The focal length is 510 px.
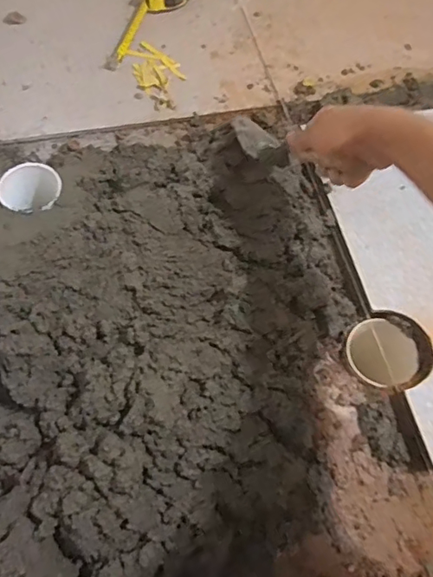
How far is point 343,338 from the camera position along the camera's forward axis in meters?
0.698

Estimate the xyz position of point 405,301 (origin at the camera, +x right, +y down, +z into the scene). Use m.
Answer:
(0.243, 0.015, 0.677)

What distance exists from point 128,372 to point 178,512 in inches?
6.01

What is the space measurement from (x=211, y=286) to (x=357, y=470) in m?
0.276

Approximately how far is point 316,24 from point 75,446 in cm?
86.4

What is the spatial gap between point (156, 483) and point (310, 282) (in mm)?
305

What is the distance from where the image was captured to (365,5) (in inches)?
39.33

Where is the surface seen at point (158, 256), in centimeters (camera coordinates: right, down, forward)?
(-7.9, -4.4, 68.5)

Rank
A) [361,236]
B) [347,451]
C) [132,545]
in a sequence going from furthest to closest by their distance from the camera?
[361,236] > [347,451] > [132,545]

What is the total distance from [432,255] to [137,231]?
40.6 cm

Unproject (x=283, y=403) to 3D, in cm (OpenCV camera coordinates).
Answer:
(7.4, 12.6, 59.1)

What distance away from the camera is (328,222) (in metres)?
0.730

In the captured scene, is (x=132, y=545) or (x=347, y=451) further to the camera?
(x=347, y=451)

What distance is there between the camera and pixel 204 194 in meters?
0.706

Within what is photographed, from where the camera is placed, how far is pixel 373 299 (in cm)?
67.7

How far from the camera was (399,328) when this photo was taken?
0.695 meters

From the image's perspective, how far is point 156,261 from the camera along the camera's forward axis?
2.233 ft

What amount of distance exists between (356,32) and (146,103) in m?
0.449

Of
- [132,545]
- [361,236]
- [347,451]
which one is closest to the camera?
[132,545]

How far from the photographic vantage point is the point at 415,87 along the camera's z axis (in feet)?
2.886

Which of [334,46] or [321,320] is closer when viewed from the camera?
[321,320]

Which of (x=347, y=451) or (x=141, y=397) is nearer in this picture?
(x=141, y=397)

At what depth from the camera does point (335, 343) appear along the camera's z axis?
2.279 ft
